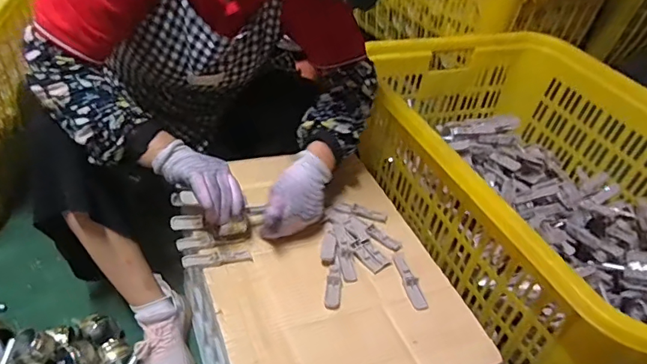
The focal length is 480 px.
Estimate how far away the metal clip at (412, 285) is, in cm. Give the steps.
Edge pixels: (398, 252), (422, 310)
True size ≈ 9.3 cm
Apparent size = √((422 − 398)² + (310 − 252)²) = 63 px
Depth = focal length × true size ÷ apparent size = 480 × 9.3 ÷ 63 = 70.9 cm
